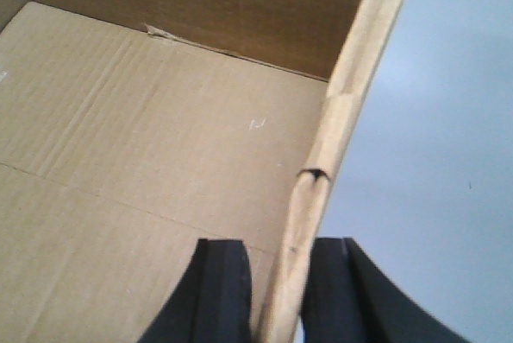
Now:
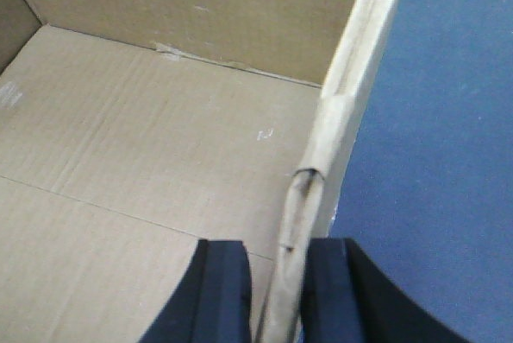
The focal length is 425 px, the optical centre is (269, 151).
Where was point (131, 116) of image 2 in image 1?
[121, 101]
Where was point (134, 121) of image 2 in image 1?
[125, 106]
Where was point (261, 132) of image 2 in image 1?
[254, 121]
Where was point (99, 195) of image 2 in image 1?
[88, 182]
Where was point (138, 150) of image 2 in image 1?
[128, 137]
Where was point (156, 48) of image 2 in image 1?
[147, 31]
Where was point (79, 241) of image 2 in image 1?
[67, 228]
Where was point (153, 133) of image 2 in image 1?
[145, 119]
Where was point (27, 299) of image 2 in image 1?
[13, 286]
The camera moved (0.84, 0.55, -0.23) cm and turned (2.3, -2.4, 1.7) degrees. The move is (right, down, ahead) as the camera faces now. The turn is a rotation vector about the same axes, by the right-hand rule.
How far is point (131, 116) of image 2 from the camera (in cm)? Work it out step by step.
Match in image 1: (121, 101)
Lens distortion: small
Corrected for the turn = (121, 101) rotated by (-2.3, 2.4, -1.7) degrees = (140, 123)
Shift in x = 140 − 131 = 9 px, too small to triangulate
Estimated depth ≈ 33.9 cm
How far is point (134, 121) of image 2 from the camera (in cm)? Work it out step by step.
Match in image 1: (125, 106)
Lens distortion: small
Corrected for the turn = (125, 106) rotated by (-2.3, 2.4, -1.7) degrees = (144, 128)
Shift in x = 144 − 134 = 10 px
Pixels from centre = 144 − 269 = -125 px
Depth = (focal length × move right − pixels from centre × move ahead) / shift = (425 × 0.84 − (-125) × (-0.23)) / 10 = (357 − 28.75) / 10 = 328.25 / 10 = 32.8 cm
